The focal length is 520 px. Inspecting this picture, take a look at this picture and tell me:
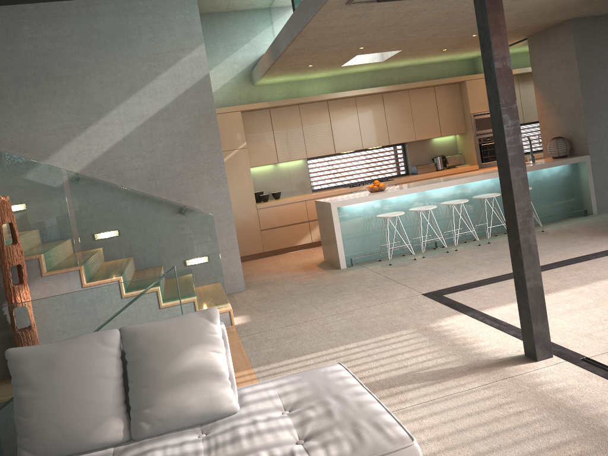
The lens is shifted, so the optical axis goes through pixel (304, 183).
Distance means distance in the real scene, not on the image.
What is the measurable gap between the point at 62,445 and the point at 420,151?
28.6 feet

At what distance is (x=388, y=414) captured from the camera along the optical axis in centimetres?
220

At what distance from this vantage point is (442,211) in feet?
24.6

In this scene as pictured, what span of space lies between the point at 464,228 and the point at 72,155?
5.16 meters

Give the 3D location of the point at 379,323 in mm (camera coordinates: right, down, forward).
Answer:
(652, 1215, 4558)

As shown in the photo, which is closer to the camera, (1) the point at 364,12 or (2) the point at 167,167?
(1) the point at 364,12

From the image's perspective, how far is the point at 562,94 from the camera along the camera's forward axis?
26.9 ft

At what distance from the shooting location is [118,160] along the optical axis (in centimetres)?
628

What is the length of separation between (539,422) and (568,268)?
3.14 meters

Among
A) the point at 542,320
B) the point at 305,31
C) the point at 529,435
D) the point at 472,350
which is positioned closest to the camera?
the point at 529,435

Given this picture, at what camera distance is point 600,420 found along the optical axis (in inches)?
102

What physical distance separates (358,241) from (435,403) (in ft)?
13.7

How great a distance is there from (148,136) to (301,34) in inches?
86.9

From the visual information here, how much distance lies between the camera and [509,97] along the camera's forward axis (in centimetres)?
329

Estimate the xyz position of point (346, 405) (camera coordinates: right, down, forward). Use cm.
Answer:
(19, 98, 231)

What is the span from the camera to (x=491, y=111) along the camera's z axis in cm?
337

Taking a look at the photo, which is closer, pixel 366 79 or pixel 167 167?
pixel 167 167

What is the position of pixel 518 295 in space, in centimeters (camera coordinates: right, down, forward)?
(140, 73, 342)

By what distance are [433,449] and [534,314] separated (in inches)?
48.1

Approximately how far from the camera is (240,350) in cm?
446

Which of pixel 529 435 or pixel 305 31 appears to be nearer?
pixel 529 435

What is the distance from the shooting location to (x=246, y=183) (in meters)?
8.70

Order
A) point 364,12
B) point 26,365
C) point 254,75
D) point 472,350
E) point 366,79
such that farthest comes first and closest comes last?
point 366,79 → point 254,75 → point 364,12 → point 472,350 → point 26,365
